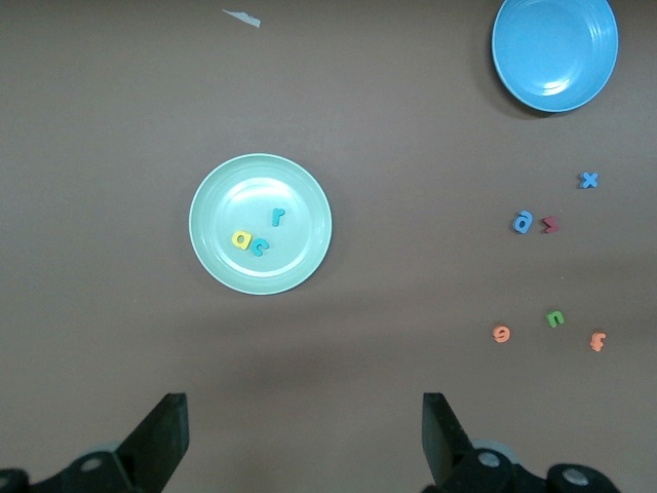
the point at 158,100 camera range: 55 centimeters.
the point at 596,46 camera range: 61 centimeters.
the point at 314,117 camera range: 58 centimeters.
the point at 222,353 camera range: 59 centimeters.
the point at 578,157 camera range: 63 centimeters.
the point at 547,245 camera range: 63 centimeters.
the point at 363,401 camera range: 62 centimeters.
